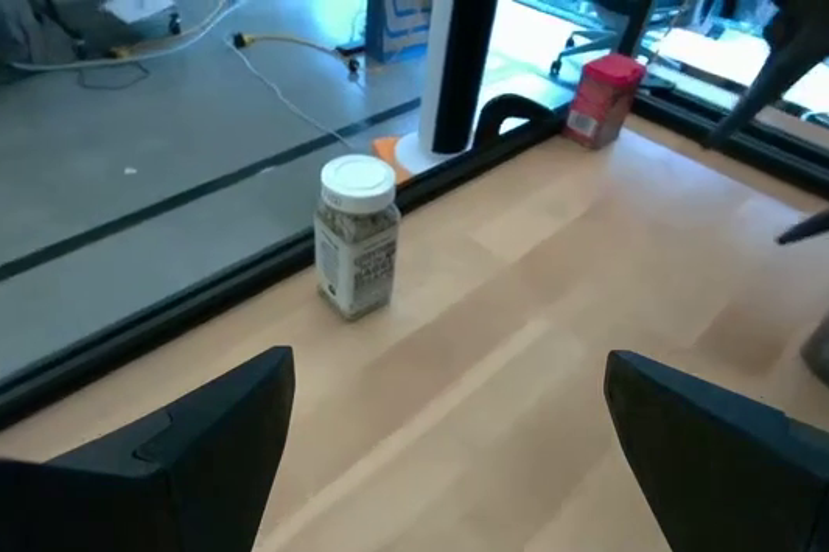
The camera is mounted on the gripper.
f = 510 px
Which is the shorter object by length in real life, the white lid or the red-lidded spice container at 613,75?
The white lid

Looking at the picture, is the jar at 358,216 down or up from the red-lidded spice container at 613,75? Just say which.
Down

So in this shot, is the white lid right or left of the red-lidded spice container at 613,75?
Left

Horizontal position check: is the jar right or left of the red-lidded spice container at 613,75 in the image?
Left

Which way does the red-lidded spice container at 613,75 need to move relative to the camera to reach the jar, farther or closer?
Closer

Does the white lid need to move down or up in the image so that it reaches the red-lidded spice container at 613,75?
Up

